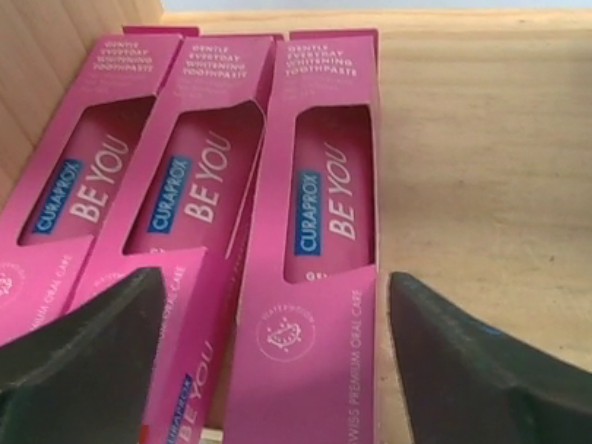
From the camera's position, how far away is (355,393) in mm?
138

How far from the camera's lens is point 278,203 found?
171mm

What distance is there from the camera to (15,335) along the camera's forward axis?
158 millimetres

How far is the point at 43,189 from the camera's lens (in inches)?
7.50

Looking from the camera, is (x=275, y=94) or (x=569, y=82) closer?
(x=275, y=94)

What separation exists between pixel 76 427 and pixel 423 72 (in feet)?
0.656

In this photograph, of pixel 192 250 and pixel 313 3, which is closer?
pixel 192 250

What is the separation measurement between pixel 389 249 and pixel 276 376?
0.235 ft

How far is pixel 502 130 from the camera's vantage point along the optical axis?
219 millimetres

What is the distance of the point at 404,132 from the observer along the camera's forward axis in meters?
0.225

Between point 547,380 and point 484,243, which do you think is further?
point 484,243

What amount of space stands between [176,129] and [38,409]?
13.6cm

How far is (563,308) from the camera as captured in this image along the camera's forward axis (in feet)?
0.581

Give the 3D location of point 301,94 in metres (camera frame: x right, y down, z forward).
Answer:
(0.002, -0.043, 0.194)

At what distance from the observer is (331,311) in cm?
15.0

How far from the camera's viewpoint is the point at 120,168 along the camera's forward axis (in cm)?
20.2

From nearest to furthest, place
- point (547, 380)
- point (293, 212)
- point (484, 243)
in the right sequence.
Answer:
1. point (547, 380)
2. point (293, 212)
3. point (484, 243)

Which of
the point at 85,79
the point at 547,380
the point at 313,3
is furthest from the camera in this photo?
the point at 313,3

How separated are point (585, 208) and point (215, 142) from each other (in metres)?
0.128

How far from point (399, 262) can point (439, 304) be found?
0.255 feet

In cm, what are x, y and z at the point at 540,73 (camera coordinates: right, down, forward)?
(9.9, -6.0, 23.3)

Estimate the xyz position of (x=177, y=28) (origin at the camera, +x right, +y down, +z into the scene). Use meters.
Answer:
(-0.050, -0.081, 0.237)

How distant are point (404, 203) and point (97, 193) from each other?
10.8cm
